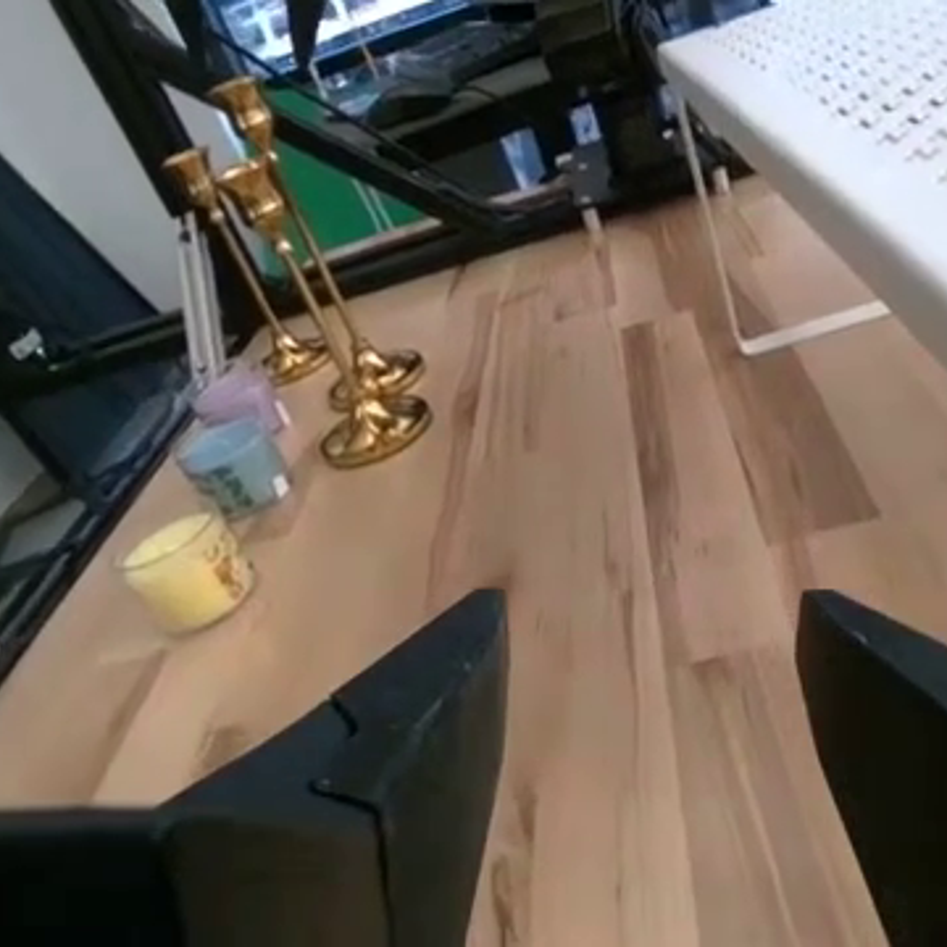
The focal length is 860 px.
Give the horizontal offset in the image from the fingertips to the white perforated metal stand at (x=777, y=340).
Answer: right: 88mm
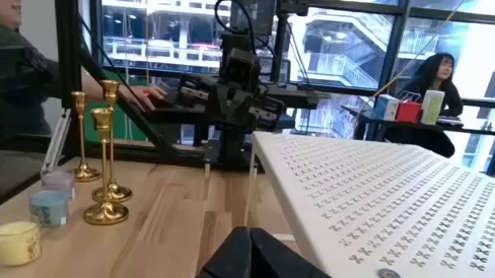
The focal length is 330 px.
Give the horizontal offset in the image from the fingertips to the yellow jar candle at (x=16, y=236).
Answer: left: 240mm
